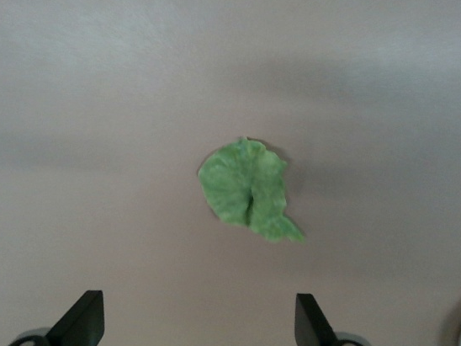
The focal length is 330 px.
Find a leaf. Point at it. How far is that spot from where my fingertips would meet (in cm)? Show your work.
Where the fingertips would meet: pixel (200, 309), depth ≈ 16.4 cm
Leaf: pixel (241, 178), depth ≈ 37.3 cm
Forward = object depth - fingertip depth = 37.3 - 16.4 = 20.9 cm
Right of the fingertips ≈ 3.4 cm
Down from the fingertips ≈ -7.1 cm
Total distance = sqrt(forward^2 + right^2 + down^2) = sqrt(20.9^2 + 3.4^2 + (-7.1)^2) = 22.3 cm
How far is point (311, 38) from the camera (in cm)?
32.4
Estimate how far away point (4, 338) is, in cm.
47.1
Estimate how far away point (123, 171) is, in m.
0.376
